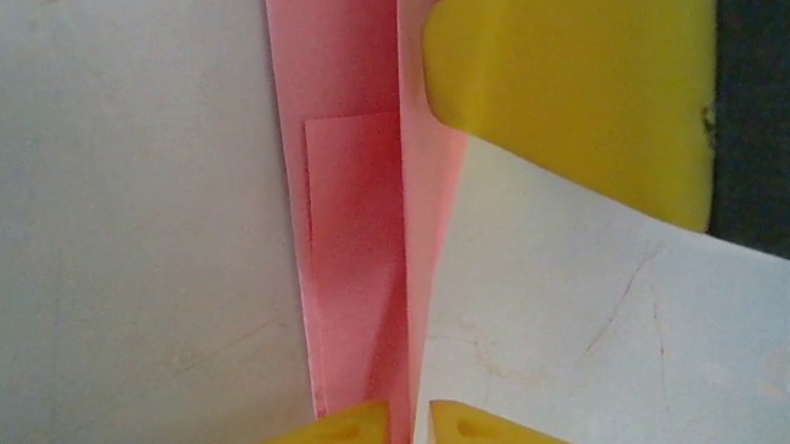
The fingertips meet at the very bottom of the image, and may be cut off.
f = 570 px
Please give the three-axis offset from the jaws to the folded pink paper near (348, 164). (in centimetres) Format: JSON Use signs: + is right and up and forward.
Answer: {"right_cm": -1.0, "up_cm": 4.0, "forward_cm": 1.8}
